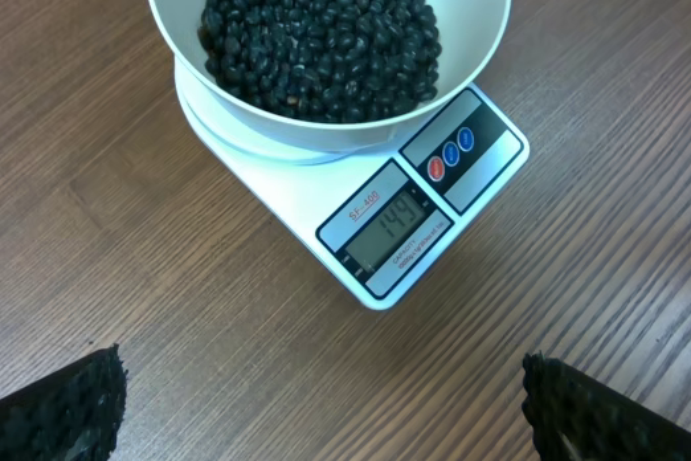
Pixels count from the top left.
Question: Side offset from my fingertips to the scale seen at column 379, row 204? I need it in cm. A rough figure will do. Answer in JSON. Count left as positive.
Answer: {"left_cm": -3}

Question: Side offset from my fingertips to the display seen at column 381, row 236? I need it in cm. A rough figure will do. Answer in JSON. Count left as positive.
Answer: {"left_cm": -3}

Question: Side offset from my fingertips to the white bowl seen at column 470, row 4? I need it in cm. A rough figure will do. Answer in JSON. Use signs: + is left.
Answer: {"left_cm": -7}

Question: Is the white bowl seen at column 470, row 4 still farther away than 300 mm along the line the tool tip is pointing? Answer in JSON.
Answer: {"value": false}

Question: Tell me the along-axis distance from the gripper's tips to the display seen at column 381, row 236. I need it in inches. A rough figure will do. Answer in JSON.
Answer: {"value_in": 6}

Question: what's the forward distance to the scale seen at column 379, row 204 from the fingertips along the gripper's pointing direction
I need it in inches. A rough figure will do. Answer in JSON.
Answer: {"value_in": 6}

